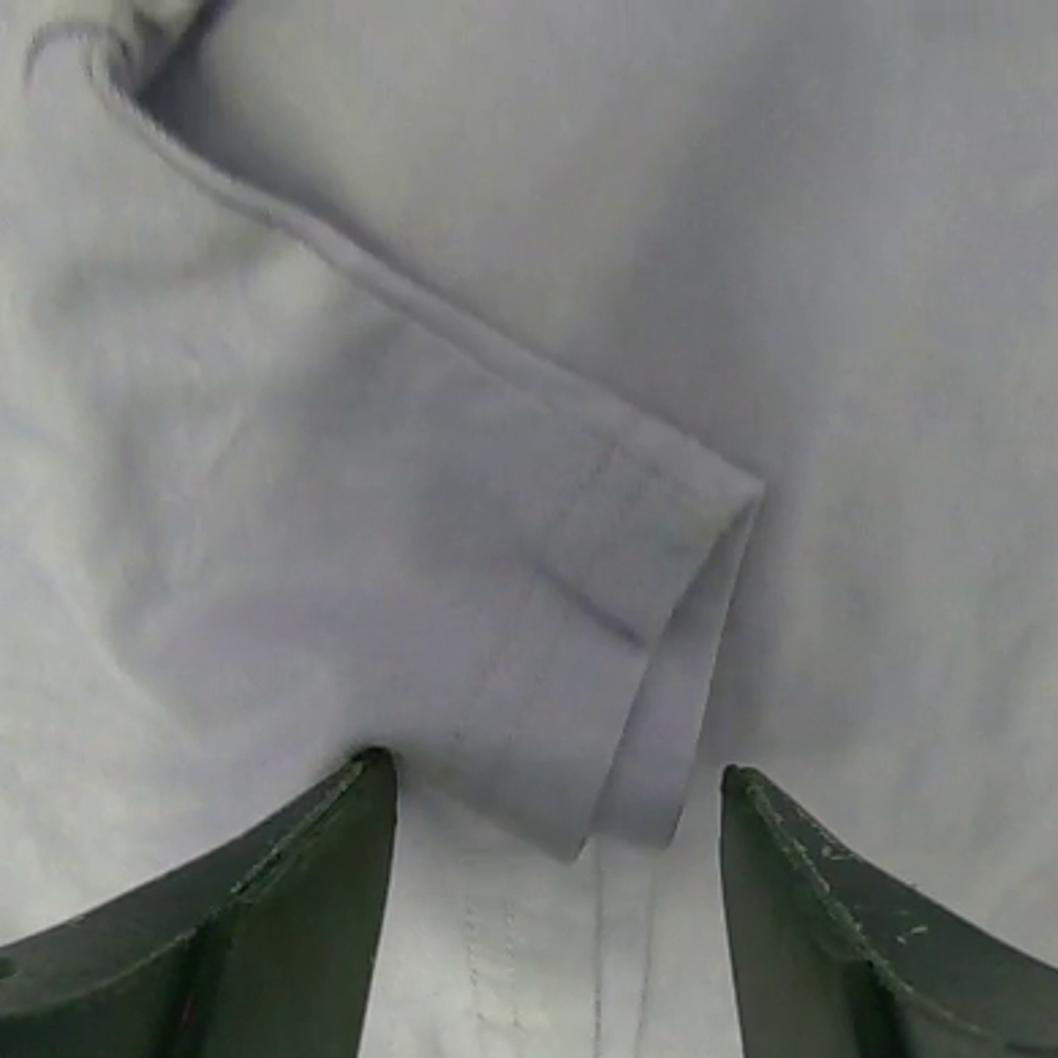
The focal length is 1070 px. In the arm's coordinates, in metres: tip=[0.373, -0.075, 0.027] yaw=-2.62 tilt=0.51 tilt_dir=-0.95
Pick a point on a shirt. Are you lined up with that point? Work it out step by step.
Shirt: at (180, 461)
Where the gripper would land: (560, 759)
Gap right in the picture ≈ -0.054 m
Gap up in the picture ≈ 0.043 m
Picture right, in the arm's axes = (cos(yaw), sin(yaw)) = (cos(-2.62), sin(-2.62)) = (-0.867, -0.498)
Picture up, in the arm's axes = (-sin(yaw), cos(yaw)) = (0.498, -0.867)
Move = gap right × picture right + gap up × picture up = -0.054 × (-0.867, -0.498) + 0.043 × (0.498, -0.867) = (0.068, -0.010) m
New position = tip + move = (0.373, -0.075) + (0.068, -0.010) = (0.441, -0.085) m
Distance to move = √(0.068² + (-0.010)²) = 0.069 m
Lined up (within 0.02 m)? 0.069 ≥ 0.02, so no
